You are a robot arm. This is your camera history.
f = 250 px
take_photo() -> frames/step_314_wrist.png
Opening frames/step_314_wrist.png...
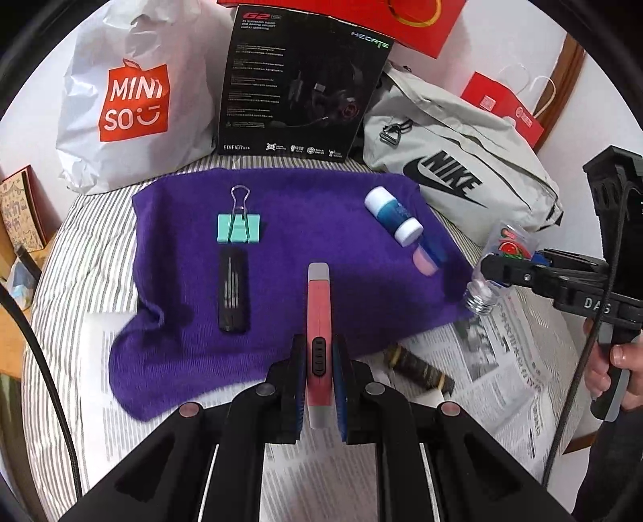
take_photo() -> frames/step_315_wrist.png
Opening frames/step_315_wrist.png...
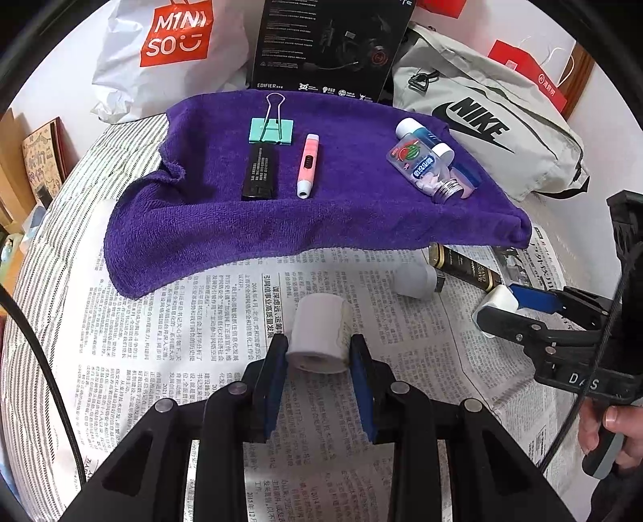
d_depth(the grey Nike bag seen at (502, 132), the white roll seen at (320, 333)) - 14.0 centimeters
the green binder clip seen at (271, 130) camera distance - 20.4 centimeters
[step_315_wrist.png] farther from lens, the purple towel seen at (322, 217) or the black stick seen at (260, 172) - the black stick
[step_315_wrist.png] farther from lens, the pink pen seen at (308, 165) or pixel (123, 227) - the pink pen seen at (308, 165)
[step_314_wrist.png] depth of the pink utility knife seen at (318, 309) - 12.3 centimeters
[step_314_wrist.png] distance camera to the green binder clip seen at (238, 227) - 22.5 centimeters
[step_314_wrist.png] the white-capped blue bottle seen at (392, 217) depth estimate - 27.5 centimeters
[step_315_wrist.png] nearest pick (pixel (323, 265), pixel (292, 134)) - pixel (323, 265)
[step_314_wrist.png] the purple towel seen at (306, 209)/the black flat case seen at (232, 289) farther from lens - the purple towel
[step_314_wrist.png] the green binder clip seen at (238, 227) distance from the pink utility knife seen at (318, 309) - 14.3 centimeters
